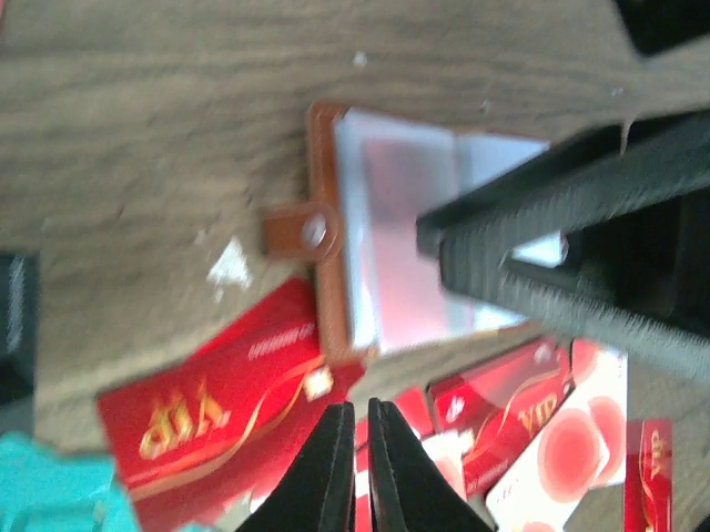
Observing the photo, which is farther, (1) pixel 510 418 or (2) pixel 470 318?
(1) pixel 510 418

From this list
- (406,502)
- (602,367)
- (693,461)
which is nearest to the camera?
(406,502)

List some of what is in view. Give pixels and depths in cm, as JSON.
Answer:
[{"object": "red card", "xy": [210, 411], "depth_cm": 15.8}, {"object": "card holder", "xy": [388, 233], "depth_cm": 18.1}]

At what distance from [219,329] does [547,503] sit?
200 millimetres

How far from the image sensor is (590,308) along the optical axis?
10.3 cm

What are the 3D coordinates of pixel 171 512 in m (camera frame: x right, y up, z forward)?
(-0.065, -0.084, 0.149)

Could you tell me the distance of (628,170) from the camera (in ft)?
0.306

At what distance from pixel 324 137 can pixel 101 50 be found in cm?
8.3

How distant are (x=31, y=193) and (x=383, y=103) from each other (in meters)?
0.143

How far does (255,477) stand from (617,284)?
0.151 m

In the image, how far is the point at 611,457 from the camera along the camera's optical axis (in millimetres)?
263

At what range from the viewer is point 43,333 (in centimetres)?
13.7

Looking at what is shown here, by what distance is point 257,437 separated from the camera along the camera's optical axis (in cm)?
16.5

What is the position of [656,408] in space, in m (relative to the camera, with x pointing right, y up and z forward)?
(0.200, -0.094, 0.290)

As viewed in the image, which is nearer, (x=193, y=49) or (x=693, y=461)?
(x=193, y=49)

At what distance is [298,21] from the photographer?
0.185 meters

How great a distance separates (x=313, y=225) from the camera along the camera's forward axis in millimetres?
150

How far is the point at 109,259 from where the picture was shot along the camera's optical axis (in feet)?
0.483
